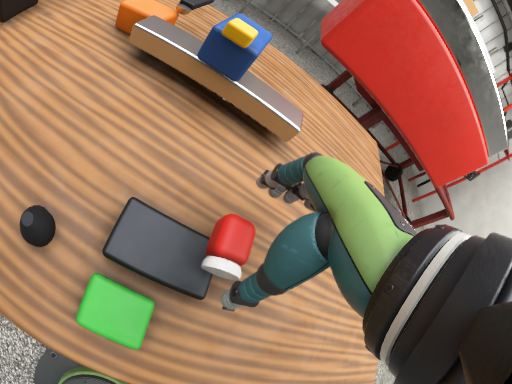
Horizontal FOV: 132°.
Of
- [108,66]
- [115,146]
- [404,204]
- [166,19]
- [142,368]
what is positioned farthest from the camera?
[404,204]

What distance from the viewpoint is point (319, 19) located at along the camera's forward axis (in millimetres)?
2394

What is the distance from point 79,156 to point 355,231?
0.243 m

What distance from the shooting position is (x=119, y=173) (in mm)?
195

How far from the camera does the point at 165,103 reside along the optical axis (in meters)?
0.254

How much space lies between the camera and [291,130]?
29.6 centimetres

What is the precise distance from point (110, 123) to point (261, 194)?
0.207m

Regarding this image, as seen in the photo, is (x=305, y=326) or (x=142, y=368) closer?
(x=142, y=368)

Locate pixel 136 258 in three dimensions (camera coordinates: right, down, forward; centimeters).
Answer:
(-9.8, 5.5, 15.8)

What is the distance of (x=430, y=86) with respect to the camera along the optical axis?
28.69 inches

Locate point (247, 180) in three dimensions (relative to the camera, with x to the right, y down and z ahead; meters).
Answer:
(-0.011, -0.015, 0.285)

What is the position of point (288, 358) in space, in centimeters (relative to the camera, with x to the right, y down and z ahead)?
(4.0, 20.7, 21.9)

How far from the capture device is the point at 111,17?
0.801 feet

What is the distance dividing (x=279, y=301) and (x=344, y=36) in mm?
970

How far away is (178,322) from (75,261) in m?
0.111

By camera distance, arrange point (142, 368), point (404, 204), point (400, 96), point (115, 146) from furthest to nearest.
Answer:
point (404, 204) > point (400, 96) > point (115, 146) > point (142, 368)

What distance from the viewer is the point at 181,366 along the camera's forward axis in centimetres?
15.7

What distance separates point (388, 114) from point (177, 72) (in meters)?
1.056

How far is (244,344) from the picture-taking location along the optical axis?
200mm

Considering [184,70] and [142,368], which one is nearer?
[142,368]

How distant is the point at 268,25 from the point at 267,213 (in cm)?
310.6

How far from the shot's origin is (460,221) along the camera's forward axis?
8.147 ft

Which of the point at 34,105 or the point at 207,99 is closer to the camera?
the point at 34,105
